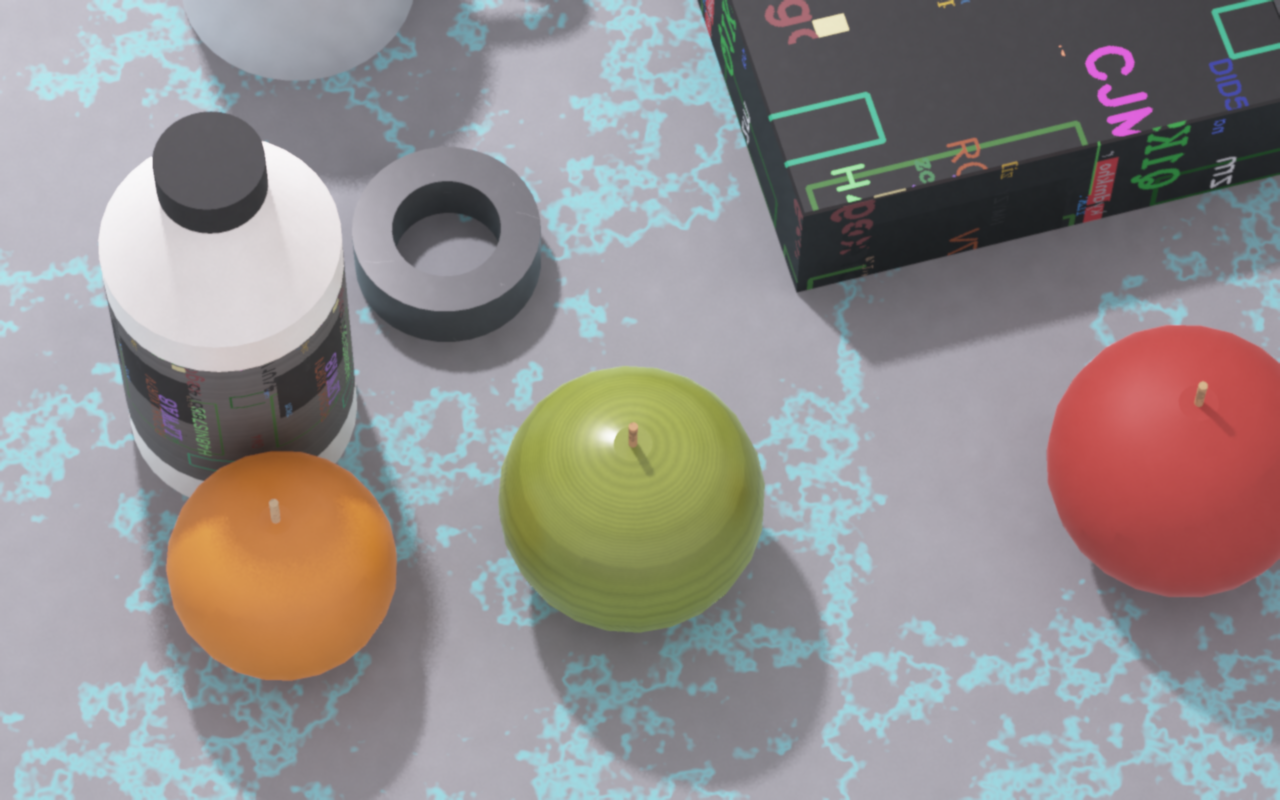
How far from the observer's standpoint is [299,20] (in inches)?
53.77

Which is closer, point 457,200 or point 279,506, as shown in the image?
point 279,506

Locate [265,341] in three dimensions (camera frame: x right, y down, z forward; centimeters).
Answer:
(-10.1, -1.6, 124.5)

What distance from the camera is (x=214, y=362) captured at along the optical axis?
125.0cm

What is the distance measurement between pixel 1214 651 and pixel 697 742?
150 millimetres

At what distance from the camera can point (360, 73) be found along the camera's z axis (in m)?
1.397

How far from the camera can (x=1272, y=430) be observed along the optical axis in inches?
50.03

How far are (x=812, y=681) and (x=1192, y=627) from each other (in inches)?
4.33

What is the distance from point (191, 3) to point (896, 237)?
225mm

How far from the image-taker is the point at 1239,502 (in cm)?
126.6

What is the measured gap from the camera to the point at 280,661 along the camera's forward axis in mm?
1270

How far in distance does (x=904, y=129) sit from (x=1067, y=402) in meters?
0.100

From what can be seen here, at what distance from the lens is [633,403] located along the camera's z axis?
1271 millimetres

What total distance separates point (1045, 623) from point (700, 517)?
0.116 m

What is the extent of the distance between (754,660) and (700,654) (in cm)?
1.5

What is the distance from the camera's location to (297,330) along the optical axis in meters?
1.251

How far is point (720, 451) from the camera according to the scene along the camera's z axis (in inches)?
50.01

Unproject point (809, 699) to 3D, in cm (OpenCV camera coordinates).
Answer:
(4.8, 8.4, 130.4)

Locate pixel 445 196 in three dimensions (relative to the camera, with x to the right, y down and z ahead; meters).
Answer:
(-0.057, -0.060, 1.366)
